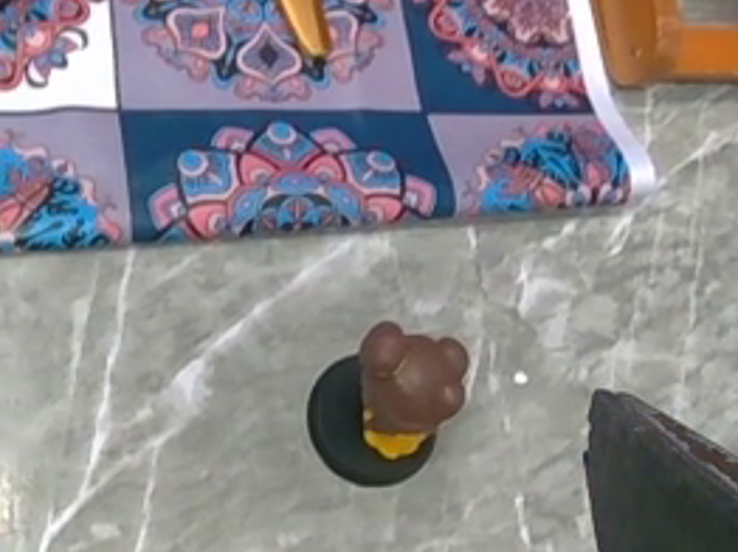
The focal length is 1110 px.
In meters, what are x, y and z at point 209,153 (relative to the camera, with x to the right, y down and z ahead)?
(-0.057, -0.044, 0.391)

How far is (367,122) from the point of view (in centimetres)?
41.8

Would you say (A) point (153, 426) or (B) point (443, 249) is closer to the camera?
(A) point (153, 426)

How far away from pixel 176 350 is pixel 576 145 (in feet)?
0.577

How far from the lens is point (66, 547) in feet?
1.127

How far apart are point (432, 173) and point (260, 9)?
0.092 m

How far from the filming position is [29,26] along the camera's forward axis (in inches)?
15.40

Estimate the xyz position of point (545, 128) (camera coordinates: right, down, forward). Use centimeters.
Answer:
(6.9, -5.8, 43.8)

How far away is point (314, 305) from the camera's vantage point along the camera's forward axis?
39.3 cm

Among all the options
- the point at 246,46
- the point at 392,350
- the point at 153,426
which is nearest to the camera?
the point at 392,350

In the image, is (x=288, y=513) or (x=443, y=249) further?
(x=443, y=249)

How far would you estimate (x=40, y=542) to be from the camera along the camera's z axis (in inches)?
13.44

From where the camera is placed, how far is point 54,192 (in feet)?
1.216

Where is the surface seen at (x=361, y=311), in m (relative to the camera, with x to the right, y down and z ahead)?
(-0.003, 0.013, 0.398)

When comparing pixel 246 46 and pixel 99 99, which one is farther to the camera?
pixel 246 46

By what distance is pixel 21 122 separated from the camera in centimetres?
37.9

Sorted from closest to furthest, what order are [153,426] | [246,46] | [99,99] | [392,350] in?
[392,350] < [153,426] < [99,99] < [246,46]

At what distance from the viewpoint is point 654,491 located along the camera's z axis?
0.119m

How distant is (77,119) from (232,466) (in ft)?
0.436

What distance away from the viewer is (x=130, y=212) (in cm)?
37.4

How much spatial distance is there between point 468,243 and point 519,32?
0.097m

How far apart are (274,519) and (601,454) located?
238 mm

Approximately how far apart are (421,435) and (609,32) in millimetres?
198
